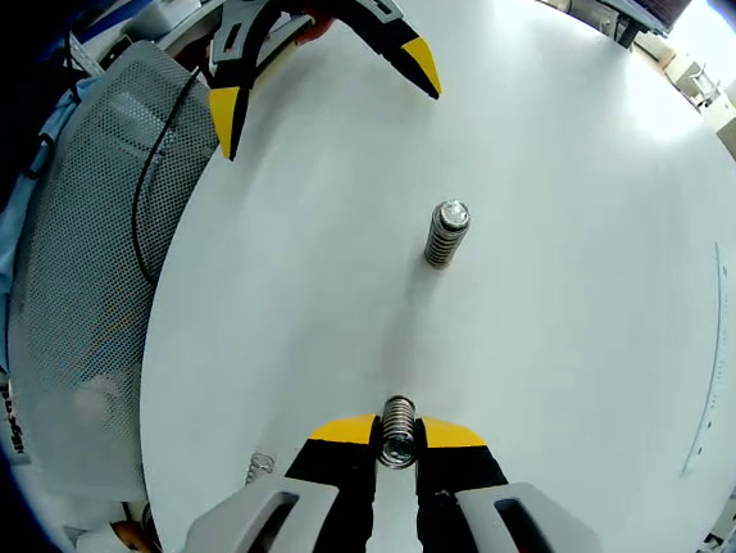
Question: Can you see whether the spring located at x=396, y=418 or the spot at pixel x=319, y=230 is farther from the camera?
A: the spring located at x=396, y=418
B: the spot at pixel x=319, y=230
Answer: B

Question: Which is the more faraway one, the spot at pixel x=527, y=413 or the spot at pixel x=273, y=105?
A: the spot at pixel x=527, y=413
B: the spot at pixel x=273, y=105
Answer: B

Question: how far is the spring located at x=396, y=418 from the spot at pixel x=482, y=368 in real life
A: 6.7 centimetres
B: 12.5 centimetres
Answer: A

Question: I'd like the distance from the camera to the spot at pixel x=603, y=217.
A: 5.2 centimetres
B: 24.3 centimetres
C: 14.6 centimetres
D: 8.7 centimetres
Answer: C

